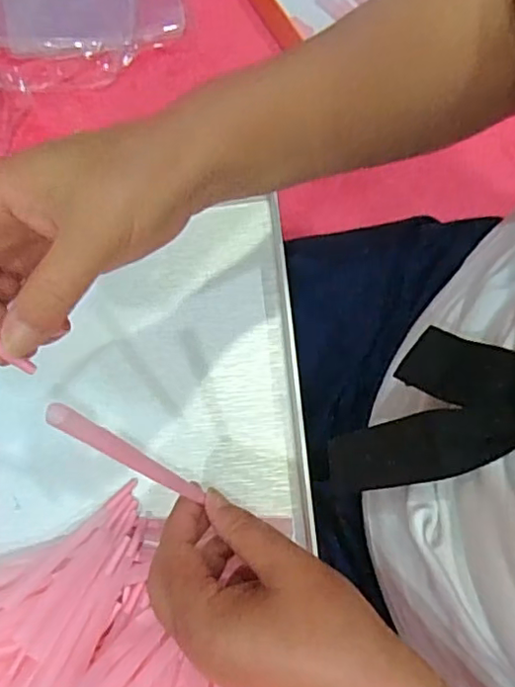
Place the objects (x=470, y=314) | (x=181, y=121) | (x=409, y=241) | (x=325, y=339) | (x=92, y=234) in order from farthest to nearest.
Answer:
(x=409, y=241) > (x=325, y=339) > (x=470, y=314) > (x=181, y=121) > (x=92, y=234)

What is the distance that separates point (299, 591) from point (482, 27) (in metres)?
0.28

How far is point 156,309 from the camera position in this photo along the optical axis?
42.5 centimetres

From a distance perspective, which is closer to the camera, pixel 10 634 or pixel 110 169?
pixel 110 169

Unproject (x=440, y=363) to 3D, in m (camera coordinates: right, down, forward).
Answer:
(0.085, 0.011, 0.297)

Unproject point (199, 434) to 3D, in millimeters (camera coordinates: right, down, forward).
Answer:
(-41, 62, 397)

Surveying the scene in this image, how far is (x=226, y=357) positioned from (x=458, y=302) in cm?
15.0

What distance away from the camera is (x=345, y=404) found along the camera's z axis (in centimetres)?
39.7

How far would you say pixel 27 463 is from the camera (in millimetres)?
395

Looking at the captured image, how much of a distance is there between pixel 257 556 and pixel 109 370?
0.18 meters

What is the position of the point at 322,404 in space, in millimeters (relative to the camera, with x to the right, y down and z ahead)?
(40, 41, 395)

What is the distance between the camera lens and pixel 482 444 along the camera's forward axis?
26.3cm

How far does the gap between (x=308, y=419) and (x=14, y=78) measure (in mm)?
524

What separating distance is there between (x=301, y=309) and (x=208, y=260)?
0.08 metres

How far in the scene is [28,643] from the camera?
1.075 ft

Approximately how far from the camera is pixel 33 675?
1.034 ft

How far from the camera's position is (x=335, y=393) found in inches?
15.62

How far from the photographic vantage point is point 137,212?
0.24 metres

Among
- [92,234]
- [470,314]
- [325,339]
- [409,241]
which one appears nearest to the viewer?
[92,234]

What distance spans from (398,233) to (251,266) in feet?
0.37

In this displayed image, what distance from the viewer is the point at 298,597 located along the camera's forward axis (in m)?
0.26

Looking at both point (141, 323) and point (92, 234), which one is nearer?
point (92, 234)
